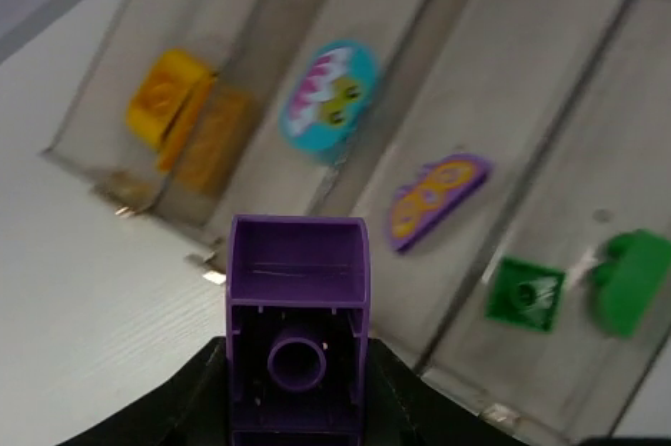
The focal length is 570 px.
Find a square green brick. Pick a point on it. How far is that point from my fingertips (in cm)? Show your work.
Where the fingertips would meet: pixel (295, 351), depth ≈ 14.9 cm
Square green brick: pixel (524, 296), depth ≈ 27.4 cm
Forward = object depth − fingertip depth = 27.4 − 14.9 = 12.5 cm
Right of the fingertips ≈ 11.1 cm
Down from the fingertips ≈ -0.9 cm
Straight-line distance = √(forward² + right² + down²) = √(12.5² + 11.1² + (-0.9)²) = 16.7 cm
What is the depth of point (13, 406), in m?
0.390
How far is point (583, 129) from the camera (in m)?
0.290
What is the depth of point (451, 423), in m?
0.087
